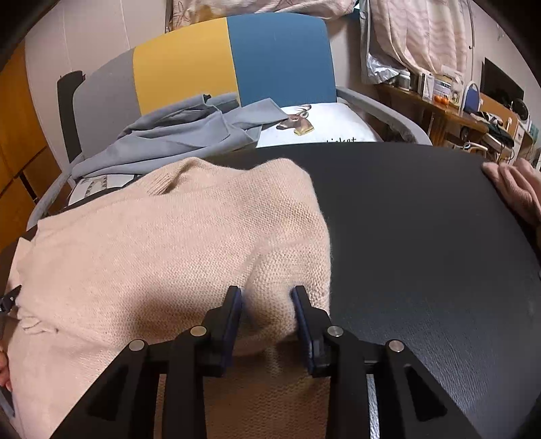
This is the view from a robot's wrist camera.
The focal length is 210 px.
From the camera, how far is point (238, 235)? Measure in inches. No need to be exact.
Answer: 6 inches
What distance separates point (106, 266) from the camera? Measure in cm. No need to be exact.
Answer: 13 centimeters
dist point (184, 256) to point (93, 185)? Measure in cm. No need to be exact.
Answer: 62 centimeters
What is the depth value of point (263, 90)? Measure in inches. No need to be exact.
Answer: 24 inches
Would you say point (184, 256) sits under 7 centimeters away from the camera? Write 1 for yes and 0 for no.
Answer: 0
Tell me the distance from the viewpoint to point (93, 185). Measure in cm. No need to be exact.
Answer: 47 centimeters
